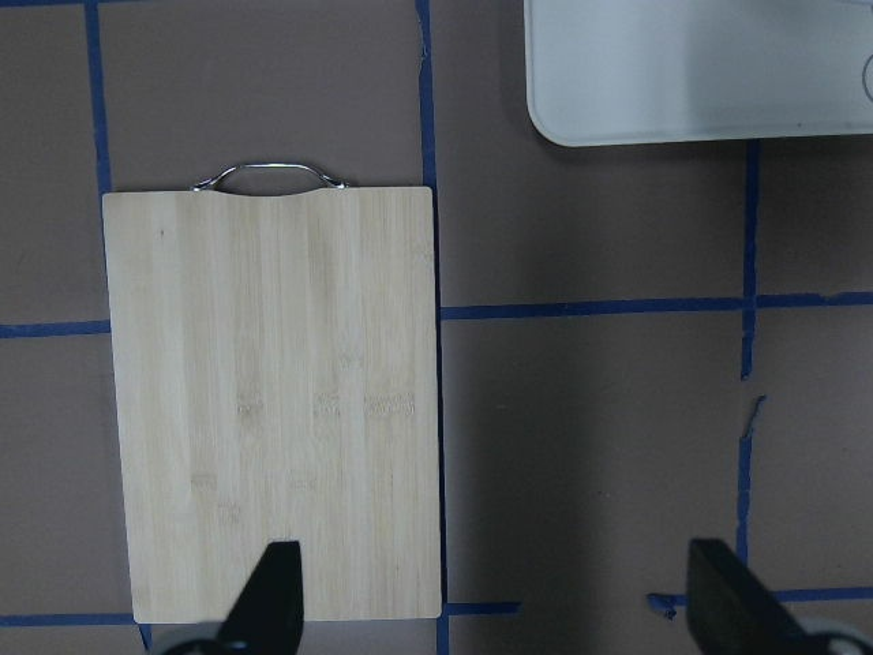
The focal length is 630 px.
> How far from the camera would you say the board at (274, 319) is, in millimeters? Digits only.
464
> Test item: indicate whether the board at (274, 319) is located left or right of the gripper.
left
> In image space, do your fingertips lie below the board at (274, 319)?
yes
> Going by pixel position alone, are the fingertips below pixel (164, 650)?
no
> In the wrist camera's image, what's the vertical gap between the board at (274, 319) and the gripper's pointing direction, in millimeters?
up: 30
